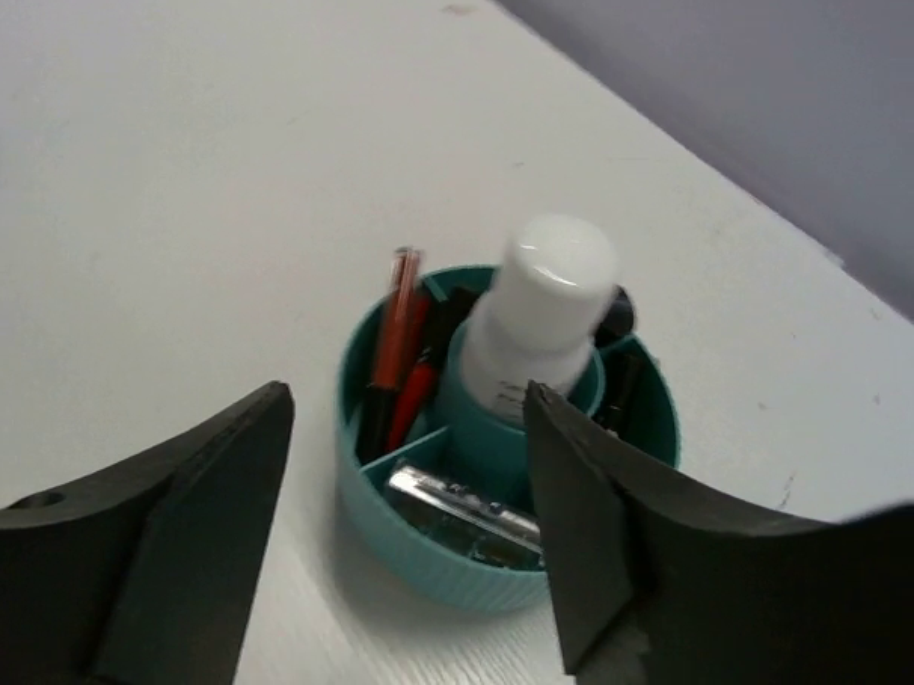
Question: The gripper must shift which way to line up with the cup at <447, 565>, left or right?
a. right
b. left
Answer: a.

Question: How far back from the lens is the cup at <447, 565>?
a. 9 inches
b. 13 inches
c. 6 inches
Answer: a.

Question: What distance separates the red stick at <398, 323> from the camera?
a. 11 inches
b. 6 inches
Answer: a.

Question: In this wrist-cam shot, is the bottle at <552, 301> on the left or the right side of the fingers?
a. right
b. left
Answer: a.

